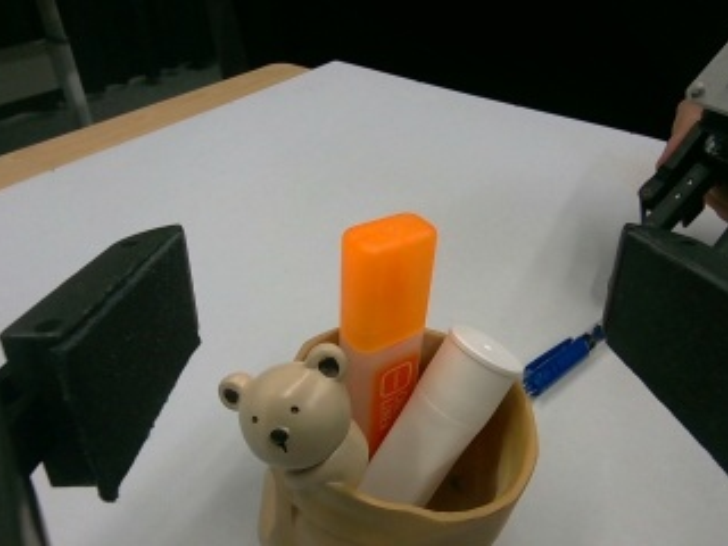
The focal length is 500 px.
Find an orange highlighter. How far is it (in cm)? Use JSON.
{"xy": [392, 244], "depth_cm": 13.0}
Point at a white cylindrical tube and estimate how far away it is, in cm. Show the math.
Position in the image: (472, 374)
Edges: (408, 403), (470, 443)
Apparent span = sqrt((470 - 408)^2 + (443 - 403)^2) = 74 px
True span: about 2.1 cm
Depth = focal length * true span / apparent span = 500 * 2.1 / 74 = 14.2 cm
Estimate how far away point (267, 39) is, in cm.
136.2
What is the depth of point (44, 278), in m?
0.29
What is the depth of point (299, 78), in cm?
60.2
